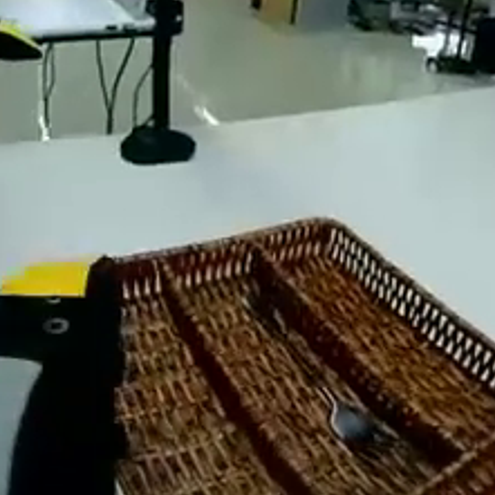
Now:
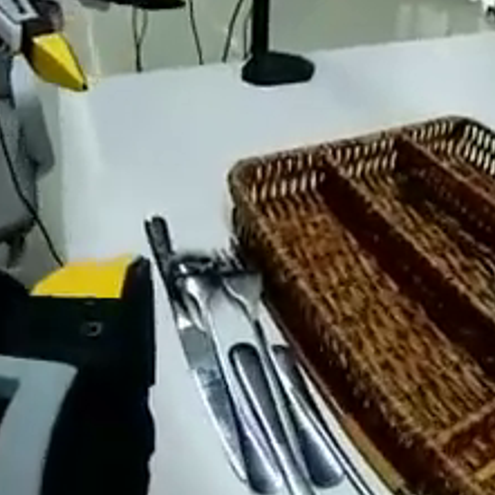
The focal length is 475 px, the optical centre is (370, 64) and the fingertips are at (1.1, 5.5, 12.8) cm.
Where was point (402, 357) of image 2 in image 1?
[217, 488]
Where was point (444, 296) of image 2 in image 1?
[261, 435]
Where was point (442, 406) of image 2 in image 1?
out of view
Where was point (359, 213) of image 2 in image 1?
[192, 330]
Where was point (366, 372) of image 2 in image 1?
out of view
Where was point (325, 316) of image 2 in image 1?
[141, 439]
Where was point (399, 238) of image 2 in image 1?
[220, 366]
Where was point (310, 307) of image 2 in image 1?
[127, 427]
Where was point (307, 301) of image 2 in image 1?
[126, 420]
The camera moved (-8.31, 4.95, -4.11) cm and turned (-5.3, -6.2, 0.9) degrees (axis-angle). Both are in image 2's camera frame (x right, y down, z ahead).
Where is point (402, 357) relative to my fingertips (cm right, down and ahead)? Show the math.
Same point in image 1: (217, 488)
Lens distortion: too large to triangulate
Estimated depth ~ 25.1 cm
Right of the camera ~ 1.9 cm
Down from the camera ~ 18.1 cm
Offset = (right, down, depth) - fingertips = (1.9, 18.1, 25.1) - (1.1, 5.5, 12.8) = (0.8, 12.6, 12.3) cm
Between the fingers? no
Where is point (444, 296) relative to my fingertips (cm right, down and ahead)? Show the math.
Same point in image 1: (261, 435)
Lens distortion: too large to triangulate
Estimated depth ~ 27.3 cm
Right of the camera ~ 4.7 cm
Down from the camera ~ 14.8 cm
Offset = (right, down, depth) - fingertips = (4.7, 14.8, 27.3) - (1.1, 5.5, 12.8) = (3.6, 9.3, 14.5) cm
Between the fingers? no
